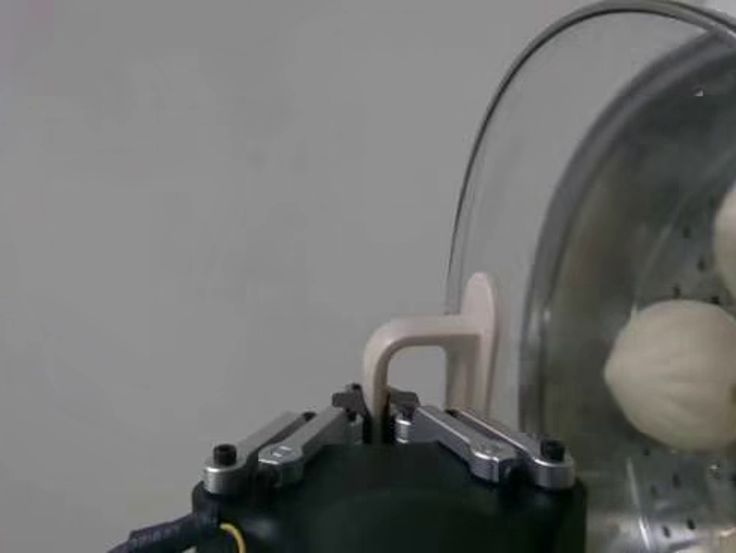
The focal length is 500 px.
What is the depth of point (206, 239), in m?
0.535
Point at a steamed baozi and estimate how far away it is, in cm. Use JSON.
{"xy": [684, 373], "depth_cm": 23.6}
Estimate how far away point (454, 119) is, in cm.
51.0
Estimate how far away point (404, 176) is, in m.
0.519
